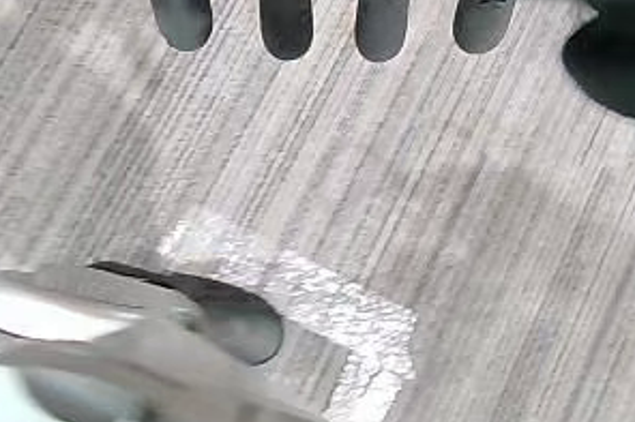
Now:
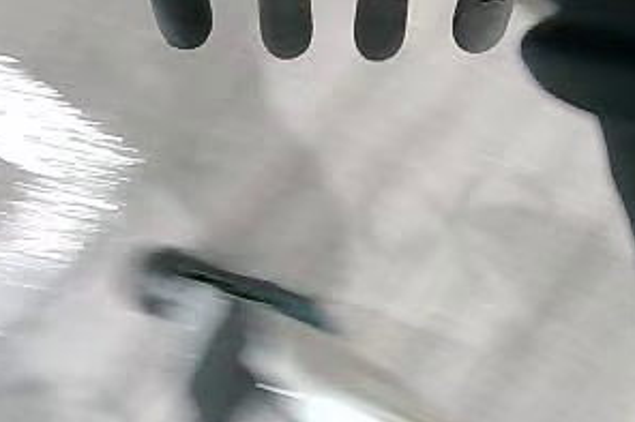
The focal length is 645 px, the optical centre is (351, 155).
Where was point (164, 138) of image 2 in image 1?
[443, 292]
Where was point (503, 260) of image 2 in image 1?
out of view
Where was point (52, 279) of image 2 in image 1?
out of view
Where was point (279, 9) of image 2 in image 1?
on the gripper
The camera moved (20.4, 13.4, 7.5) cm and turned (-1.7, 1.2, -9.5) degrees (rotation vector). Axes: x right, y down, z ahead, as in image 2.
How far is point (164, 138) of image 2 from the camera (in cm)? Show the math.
Match in image 1: (443, 292)
Lens distortion: small
With the camera's turn undone = (443, 292) rotated by (1.7, -1.2, 9.5) degrees = (407, 284)
Parallax in x = 407 - 164 = 243 px
Pixels from centre = 407 - 351 = 56 px
Depth = (focal length · move right - pixels from centre · move ahead) / parallax = (645 · 20.4 - 56 · 7.5) / 243 = (13158 - 420) / 243 = 12738 / 243 = 52.4 cm
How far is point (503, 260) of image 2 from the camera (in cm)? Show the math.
Match in image 1: out of view, so can't triangulate
Depth by eye ≈ 57.4 cm
